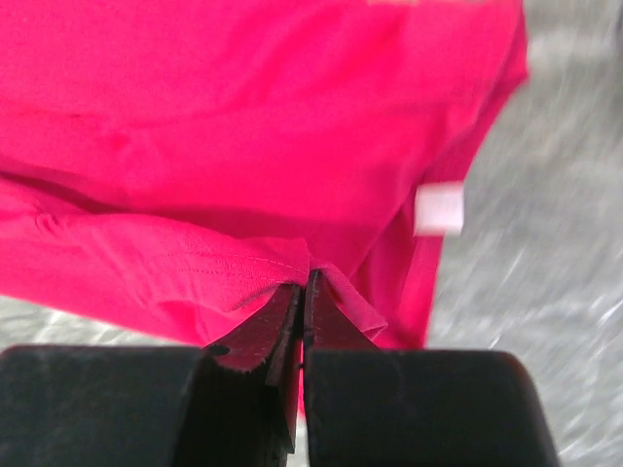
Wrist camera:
I'd like to know how much farther the surface at [484, 110] is than the surface at [351, 333] from where the camera is. Report lengths in cm. about 13.4 cm
I'd like to know how much farther the surface at [568, 353] is than the surface at [73, 270] from where the camera is. Report lengths in cm. about 7.4 cm
I'd like to know how much farther the surface at [442, 162] is than the surface at [248, 267] from where the camera is. Report lengths in cm. about 6.6 cm
distance from the surface at [442, 162] to the surface at [351, 333] in cm? about 17.2 cm
Please determine how far apart the surface at [248, 267] and the surface at [73, 270] are. Report lengths in cm. about 13.0 cm
Say the depth of the surface at [498, 57]. Report lengths in cm. about 19.9 cm
How far apart are the surface at [484, 110] and the surface at [568, 353] in real space, point to point in cm? about 20.9 cm
